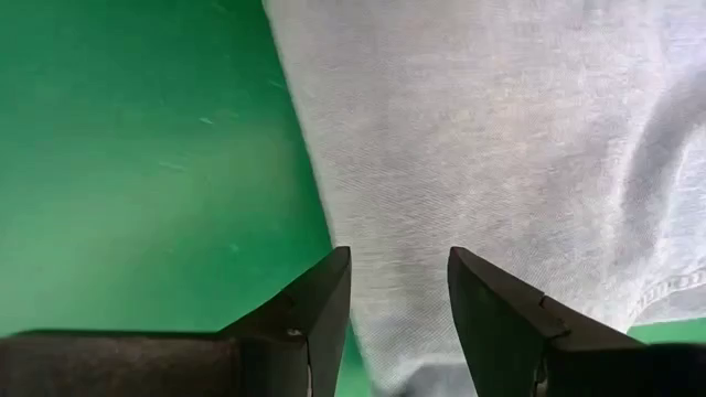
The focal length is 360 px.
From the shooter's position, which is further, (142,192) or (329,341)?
(142,192)

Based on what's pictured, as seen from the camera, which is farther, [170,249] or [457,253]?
[170,249]

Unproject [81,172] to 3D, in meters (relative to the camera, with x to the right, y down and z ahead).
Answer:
(-0.101, -0.011, 0.129)

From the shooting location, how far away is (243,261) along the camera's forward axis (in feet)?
0.489

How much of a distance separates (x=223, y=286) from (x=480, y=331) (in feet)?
0.349

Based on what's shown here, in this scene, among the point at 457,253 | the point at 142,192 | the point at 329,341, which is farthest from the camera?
the point at 142,192

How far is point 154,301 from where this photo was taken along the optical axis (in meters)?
0.139

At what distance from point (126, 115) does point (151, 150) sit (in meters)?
0.015

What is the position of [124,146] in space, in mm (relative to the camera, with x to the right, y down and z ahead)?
(-87, -21, 133)

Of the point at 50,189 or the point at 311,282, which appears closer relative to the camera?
the point at 311,282

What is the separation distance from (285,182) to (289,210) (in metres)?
0.012

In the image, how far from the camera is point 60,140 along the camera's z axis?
127mm

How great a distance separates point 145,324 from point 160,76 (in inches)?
3.80

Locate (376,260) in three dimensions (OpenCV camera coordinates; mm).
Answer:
(9, 26, 158)

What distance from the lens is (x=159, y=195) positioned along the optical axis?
138 mm

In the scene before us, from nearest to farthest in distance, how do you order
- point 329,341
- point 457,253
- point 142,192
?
point 329,341
point 457,253
point 142,192

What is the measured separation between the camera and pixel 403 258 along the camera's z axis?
0.159 meters

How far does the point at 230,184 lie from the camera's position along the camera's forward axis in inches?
5.76

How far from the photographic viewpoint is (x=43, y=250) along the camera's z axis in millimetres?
126

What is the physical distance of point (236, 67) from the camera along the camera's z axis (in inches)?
5.71

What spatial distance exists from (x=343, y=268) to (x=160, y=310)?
0.306ft

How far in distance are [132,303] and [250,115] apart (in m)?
0.087

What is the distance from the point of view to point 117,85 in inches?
5.18
